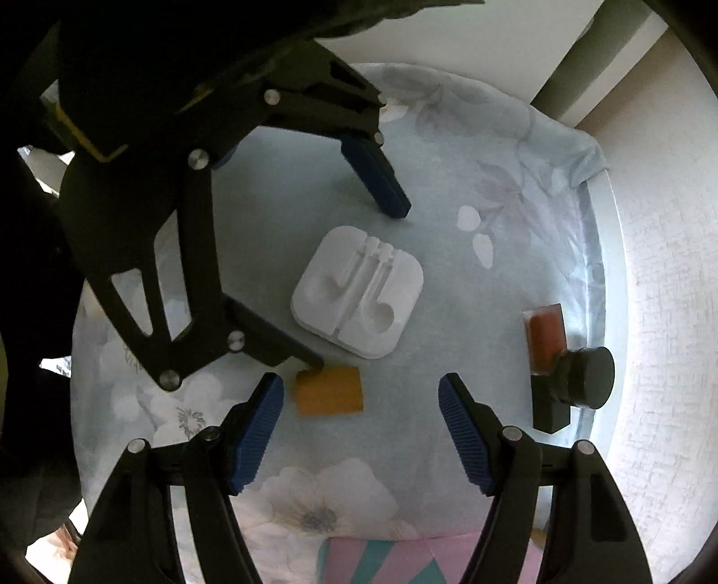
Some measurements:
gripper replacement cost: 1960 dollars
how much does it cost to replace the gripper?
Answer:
1960 dollars
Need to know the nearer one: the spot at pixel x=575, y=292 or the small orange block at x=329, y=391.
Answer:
The nearer one is the small orange block at x=329, y=391.
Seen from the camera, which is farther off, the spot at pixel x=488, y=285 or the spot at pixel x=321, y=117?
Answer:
The spot at pixel x=488, y=285 is the more distant one.
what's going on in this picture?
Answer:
black gripper fingers with blue pads hover over a pale floral cloth holding a white rounded piece, an orange block and a few dark objects.
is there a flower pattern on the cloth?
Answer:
yes, it has pale flowers on it.
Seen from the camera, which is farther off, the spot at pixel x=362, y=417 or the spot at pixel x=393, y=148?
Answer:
Looks like the spot at pixel x=393, y=148.
